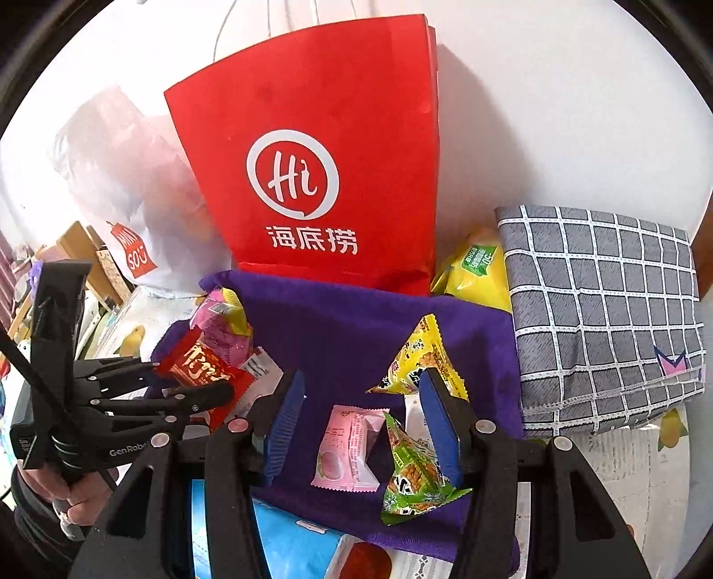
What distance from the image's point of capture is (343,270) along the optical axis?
0.266 metres

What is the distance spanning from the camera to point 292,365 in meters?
0.258

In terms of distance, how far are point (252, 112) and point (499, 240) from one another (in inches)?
10.57

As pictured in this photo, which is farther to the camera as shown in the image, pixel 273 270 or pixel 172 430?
pixel 273 270

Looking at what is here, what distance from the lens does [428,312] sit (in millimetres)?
254

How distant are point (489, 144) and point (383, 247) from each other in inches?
6.49

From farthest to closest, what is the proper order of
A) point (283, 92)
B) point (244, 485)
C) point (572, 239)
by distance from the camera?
point (572, 239) → point (283, 92) → point (244, 485)

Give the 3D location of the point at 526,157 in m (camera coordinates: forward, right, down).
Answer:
(0.227, 0.176, -0.156)

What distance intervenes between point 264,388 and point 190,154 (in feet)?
0.753

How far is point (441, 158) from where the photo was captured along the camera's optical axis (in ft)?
0.844

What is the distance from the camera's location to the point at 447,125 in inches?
9.00

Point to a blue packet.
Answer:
[294, 548]

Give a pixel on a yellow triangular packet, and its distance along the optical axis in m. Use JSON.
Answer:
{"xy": [419, 361], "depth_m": 0.180}

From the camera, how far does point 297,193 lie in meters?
0.210

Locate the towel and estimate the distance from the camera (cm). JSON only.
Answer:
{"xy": [339, 325], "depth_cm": 28.1}

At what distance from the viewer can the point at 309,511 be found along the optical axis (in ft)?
0.483

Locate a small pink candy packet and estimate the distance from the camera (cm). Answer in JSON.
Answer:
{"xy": [346, 450], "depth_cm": 17.8}

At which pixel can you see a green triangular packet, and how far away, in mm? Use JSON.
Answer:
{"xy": [412, 472], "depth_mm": 134}

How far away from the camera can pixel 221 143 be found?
7.16 inches

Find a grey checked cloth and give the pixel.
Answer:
(602, 321)

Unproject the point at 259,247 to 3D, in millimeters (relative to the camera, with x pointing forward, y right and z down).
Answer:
(277, -111, -59)

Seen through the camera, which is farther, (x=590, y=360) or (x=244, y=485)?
(x=590, y=360)

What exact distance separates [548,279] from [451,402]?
20.3 centimetres
